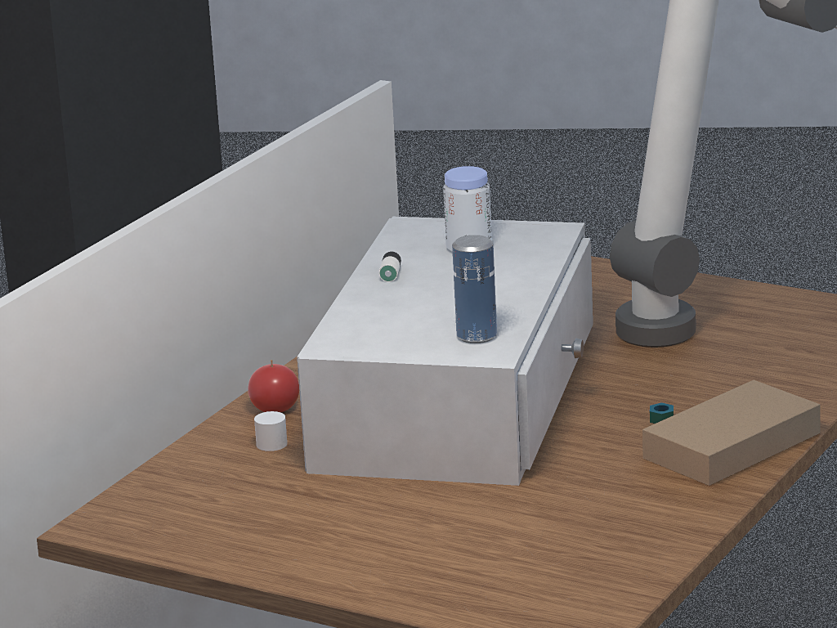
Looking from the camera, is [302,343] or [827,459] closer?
[302,343]

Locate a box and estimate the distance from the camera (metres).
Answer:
[731, 432], 3.566 metres

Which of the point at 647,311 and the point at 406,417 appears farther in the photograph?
the point at 647,311

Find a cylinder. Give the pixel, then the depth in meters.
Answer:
[270, 431], 3.674 meters

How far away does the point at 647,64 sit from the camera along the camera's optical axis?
672.0cm

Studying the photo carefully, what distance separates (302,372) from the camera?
3.559 m

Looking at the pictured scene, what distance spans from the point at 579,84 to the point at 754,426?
3.261 meters

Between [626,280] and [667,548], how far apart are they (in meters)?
0.880

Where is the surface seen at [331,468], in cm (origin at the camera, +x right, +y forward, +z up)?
(-11.4, 360.4, -20.3)

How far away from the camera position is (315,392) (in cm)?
356.6

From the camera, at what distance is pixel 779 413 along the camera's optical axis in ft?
11.851

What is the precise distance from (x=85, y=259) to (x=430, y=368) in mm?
525

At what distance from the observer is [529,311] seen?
3.662 m

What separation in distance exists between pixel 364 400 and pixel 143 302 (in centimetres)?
45.0

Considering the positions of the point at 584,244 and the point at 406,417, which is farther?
the point at 584,244

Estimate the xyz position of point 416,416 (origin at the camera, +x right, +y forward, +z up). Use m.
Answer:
(-0.003, 3.546, -0.132)

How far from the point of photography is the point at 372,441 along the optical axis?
357.4cm

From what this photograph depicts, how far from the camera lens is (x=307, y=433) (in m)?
3.592

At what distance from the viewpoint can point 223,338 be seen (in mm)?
4046
